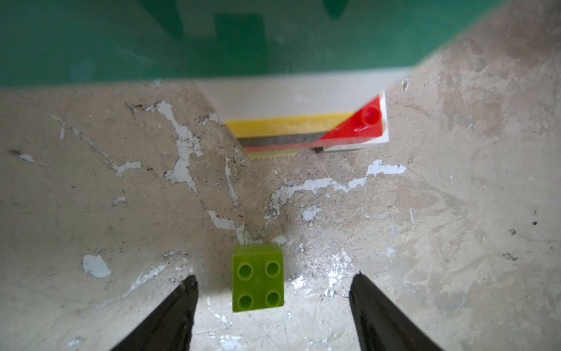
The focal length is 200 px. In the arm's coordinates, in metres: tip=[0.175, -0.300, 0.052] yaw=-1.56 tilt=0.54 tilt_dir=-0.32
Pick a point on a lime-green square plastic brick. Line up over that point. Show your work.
Lime-green square plastic brick: pixel (258, 282)
Going straight down, the gripper lands at: (270, 262)
Gap right in the picture ≈ -0.007 m
Gap up in the picture ≈ -0.010 m
Picture right, in the arm's axes = (cos(yaw), sin(yaw)) = (cos(-1.56), sin(-1.56)) = (0.011, -1.000)
Picture up, in the arm's axes = (-sin(yaw), cos(yaw)) = (1.000, 0.011)
Move = gap right × picture right + gap up × picture up = -0.007 × (0.011, -1.000) + (-0.010) × (1.000, 0.011) = (-0.010, 0.007) m
Goal = tip + move = (0.175, -0.300) + (-0.010, 0.007) = (0.165, -0.293) m
Distance to move = √((-0.010)² + 0.007²) = 0.012 m
Lined up before the move (within 0.02 m)? 0.012 < 0.02, so yes
